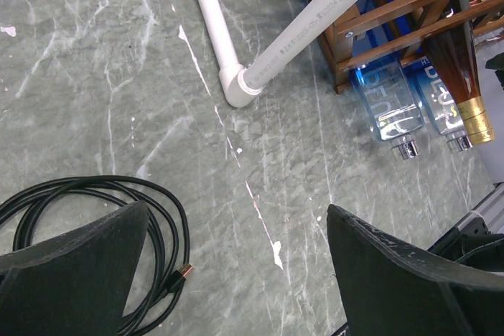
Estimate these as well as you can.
**Should the gripper head right in the camera's view if it wants to get sideways closer to the gold-foiled bottle at <449, 46>?
Options: yes | no**
yes

**Between the claim that the white pipe at <280, 49> is further left than the gold-foiled bottle at <449, 46> and the claim that the gold-foiled bottle at <449, 46> is further left than the white pipe at <280, 49>, which is correct, the second claim or the first claim?
Options: the first claim | the second claim**
the first claim

